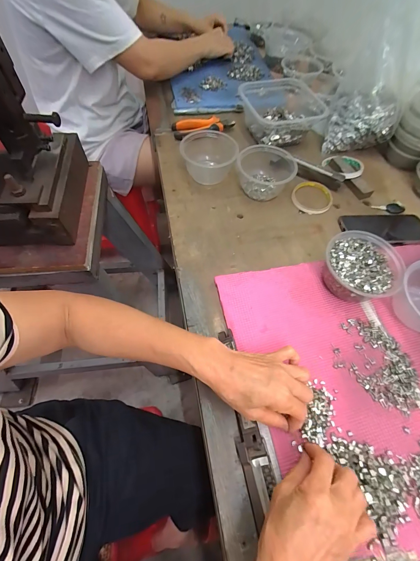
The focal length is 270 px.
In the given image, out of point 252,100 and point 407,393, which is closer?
point 407,393

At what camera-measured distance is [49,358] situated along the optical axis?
0.912m

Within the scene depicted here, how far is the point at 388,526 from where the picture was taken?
28.8 centimetres

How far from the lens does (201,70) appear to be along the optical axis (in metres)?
0.801

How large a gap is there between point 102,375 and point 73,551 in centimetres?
75.9

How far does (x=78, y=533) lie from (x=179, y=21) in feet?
4.000

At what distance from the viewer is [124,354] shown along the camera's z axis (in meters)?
0.330

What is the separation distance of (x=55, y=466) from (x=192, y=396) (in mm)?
679

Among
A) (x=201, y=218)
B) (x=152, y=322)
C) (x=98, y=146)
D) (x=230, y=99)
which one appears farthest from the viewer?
(x=98, y=146)

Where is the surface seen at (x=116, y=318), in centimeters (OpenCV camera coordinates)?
(-11.5, 4.7, 32.8)

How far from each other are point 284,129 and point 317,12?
0.721 meters

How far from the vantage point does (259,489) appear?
0.979 ft

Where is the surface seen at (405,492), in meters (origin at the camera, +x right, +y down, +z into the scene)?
(0.223, 0.243, 0.305)

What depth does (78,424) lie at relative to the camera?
0.435 meters

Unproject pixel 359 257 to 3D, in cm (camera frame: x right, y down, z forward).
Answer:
(24.0, -3.8, 42.7)

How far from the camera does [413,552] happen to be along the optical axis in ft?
0.924

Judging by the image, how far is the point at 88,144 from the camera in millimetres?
785

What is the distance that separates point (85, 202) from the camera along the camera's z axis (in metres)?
0.572

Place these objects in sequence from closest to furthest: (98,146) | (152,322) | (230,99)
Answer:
(152,322) → (230,99) → (98,146)

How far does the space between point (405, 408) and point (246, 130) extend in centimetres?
66.3

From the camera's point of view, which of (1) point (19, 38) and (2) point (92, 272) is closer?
(2) point (92, 272)

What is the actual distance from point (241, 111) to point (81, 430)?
793mm

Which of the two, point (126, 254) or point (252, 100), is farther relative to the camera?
point (126, 254)
